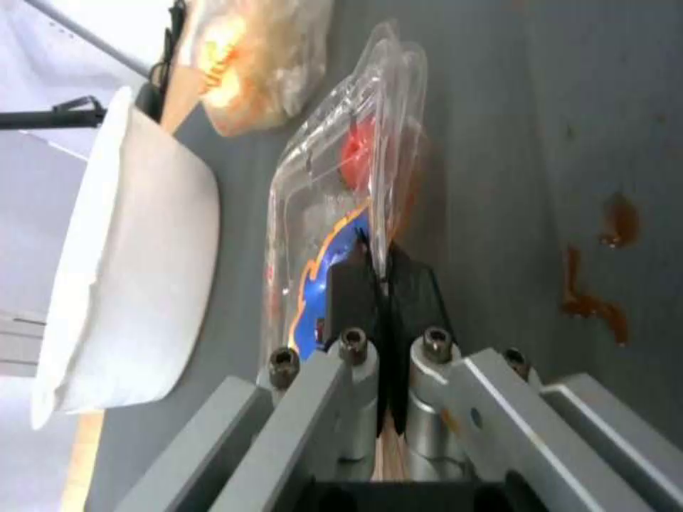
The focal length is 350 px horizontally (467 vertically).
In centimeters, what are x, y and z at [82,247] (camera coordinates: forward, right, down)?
(39.0, -29.6, -0.6)

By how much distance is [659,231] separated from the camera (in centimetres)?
10.0

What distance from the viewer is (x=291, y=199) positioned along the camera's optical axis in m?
0.174

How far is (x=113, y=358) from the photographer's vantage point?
0.247m

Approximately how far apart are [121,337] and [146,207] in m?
0.073

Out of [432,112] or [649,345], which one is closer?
[649,345]

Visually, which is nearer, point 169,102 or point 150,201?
point 150,201

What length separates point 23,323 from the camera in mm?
778

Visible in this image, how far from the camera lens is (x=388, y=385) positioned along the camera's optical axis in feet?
0.353

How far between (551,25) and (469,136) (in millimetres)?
42

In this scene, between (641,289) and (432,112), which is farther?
(432,112)

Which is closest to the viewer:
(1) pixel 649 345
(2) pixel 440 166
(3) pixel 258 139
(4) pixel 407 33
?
(1) pixel 649 345

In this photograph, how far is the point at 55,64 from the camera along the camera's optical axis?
2.482ft

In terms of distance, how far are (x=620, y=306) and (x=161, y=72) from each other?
0.755 m

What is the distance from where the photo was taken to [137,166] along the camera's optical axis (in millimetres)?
260

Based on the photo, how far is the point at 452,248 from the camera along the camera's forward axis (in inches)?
5.76

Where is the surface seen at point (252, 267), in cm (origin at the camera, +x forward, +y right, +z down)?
(26.0, -6.7, 0.7)

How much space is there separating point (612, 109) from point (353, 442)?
117 mm

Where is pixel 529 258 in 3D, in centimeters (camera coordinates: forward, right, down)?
(12.4, 6.8, 0.1)

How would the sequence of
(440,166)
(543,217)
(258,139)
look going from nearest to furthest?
(543,217) < (440,166) < (258,139)

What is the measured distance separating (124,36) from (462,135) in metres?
0.865

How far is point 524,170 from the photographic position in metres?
0.131

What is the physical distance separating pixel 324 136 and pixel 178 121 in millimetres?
454
